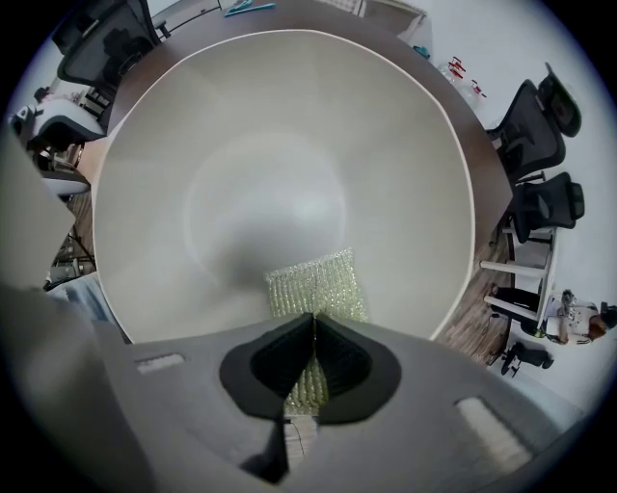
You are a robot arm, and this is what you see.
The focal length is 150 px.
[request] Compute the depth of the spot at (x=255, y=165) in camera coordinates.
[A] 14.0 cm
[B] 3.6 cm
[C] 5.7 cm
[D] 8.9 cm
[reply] [A] 14.0 cm
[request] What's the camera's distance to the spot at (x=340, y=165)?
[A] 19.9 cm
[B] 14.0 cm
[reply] [B] 14.0 cm
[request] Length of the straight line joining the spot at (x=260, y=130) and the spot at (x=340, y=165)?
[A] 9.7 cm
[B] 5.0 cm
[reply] [A] 9.7 cm
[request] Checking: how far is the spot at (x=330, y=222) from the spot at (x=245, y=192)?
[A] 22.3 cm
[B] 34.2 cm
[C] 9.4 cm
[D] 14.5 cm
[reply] [C] 9.4 cm
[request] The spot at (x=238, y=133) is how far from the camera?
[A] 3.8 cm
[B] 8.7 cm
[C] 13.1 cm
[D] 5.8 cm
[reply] [C] 13.1 cm
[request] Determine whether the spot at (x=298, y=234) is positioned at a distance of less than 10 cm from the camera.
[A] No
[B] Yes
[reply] [A] No
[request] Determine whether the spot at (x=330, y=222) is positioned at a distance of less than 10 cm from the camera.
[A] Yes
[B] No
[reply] [B] No
